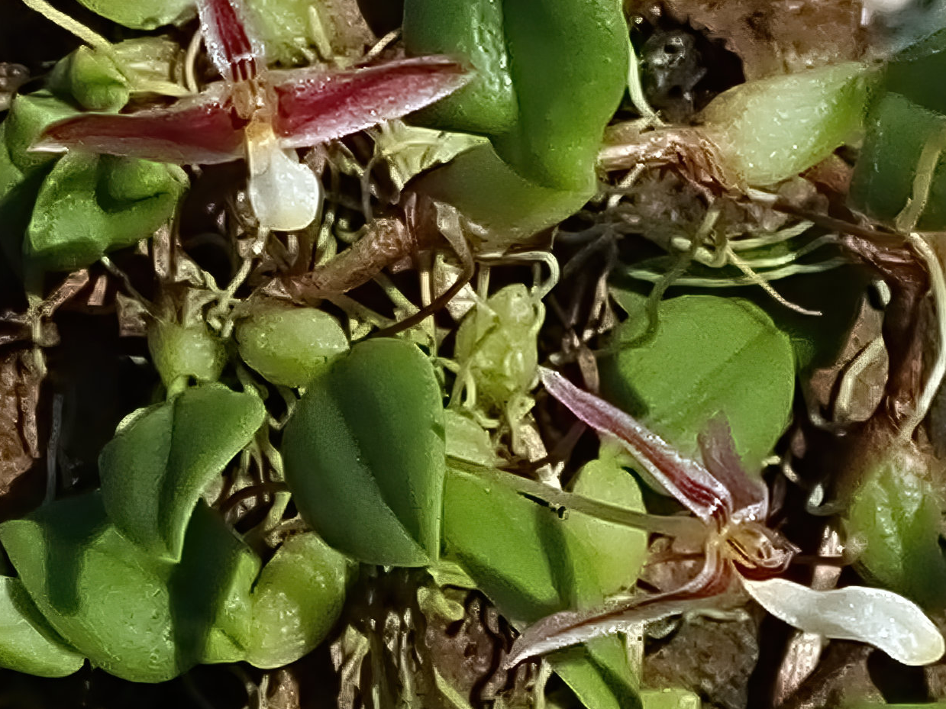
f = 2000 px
Prompt: Work out how far the point at column 437, row 230 is from the camera's viewpoint. Report lengths in cm.
Response: 11.8

Prompt: Using depth, how far is the bulbophyllum orchid at column 725, row 552 from the flower petal at column 629, row 613, in cm?
Response: 0.6

Prompt: How far away does the flower petal at column 629, row 613 sit from the point where this was shot, in cm?
Response: 10.5

Prompt: Looking at this photo, what's the depth of the bulbophyllum orchid at column 725, row 552, in cm?
Response: 10.6

Prompt: The point at column 479, row 697 and the oval green leaf at column 520, row 8: which one is nearer to the camera?
Response: oval green leaf at column 520, row 8

Prompt: Give me the range from the camera to the point at column 285, row 575. Report lengths in cm.
Response: 12.0

